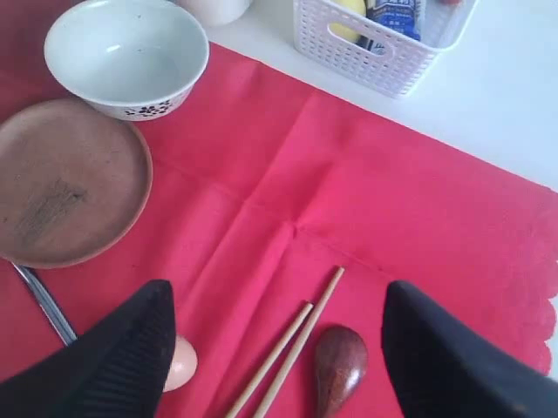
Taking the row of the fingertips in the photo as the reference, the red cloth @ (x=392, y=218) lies above it.
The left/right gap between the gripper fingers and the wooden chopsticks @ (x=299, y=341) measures 0.018m right.
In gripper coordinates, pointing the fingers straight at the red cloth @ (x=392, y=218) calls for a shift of 0.101m right and 0.078m down.
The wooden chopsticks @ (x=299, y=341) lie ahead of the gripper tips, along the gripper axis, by 0.173m.
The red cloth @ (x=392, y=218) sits 0.373m from the camera.
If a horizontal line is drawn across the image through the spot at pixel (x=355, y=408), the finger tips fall above it.
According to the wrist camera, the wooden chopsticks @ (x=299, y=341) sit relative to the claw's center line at 0.154m down.
